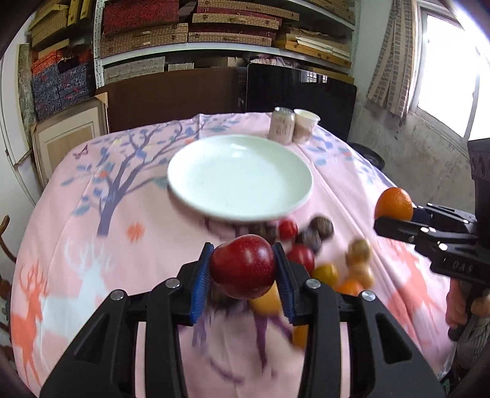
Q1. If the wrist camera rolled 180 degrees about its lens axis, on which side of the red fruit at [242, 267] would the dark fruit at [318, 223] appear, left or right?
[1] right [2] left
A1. 2

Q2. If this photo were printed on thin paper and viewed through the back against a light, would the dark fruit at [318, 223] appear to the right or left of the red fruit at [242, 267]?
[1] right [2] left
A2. 2

